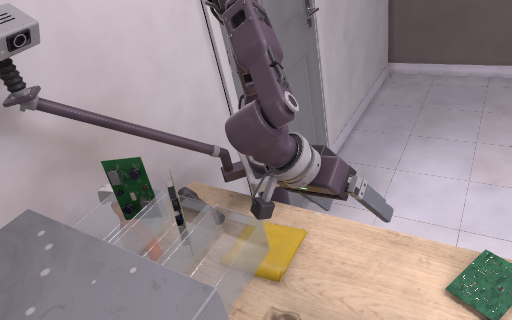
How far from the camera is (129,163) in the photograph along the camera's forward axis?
1.990 feet

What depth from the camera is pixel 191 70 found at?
50.06 inches

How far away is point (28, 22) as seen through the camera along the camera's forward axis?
64.4 cm

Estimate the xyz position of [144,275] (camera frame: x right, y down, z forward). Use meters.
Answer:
(-0.136, 0.141, 0.462)

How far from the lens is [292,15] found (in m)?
1.801

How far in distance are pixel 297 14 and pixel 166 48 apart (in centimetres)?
91.2

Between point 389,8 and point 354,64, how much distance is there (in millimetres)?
866

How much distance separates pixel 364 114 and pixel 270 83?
104.07 inches

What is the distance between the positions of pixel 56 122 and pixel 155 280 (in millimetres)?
624

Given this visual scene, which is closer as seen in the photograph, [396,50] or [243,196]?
[243,196]

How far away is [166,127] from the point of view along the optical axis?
3.989ft

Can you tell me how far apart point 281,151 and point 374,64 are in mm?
2837

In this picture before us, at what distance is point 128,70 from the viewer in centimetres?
105.8

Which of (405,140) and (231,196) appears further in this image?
(405,140)

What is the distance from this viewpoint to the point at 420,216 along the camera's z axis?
1.999 m

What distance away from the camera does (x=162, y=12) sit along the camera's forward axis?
3.699 feet

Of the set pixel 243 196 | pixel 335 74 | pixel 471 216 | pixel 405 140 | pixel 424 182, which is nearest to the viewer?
pixel 243 196

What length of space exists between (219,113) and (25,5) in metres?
0.738

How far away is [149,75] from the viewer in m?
1.124

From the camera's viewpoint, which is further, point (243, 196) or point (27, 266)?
point (243, 196)

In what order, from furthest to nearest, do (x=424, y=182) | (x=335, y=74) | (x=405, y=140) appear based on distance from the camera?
(x=405, y=140) → (x=335, y=74) → (x=424, y=182)

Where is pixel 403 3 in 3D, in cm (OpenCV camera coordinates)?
(119.0, -126.3, 305.5)

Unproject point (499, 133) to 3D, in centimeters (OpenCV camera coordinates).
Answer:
(156.7, -17.1, 243.7)
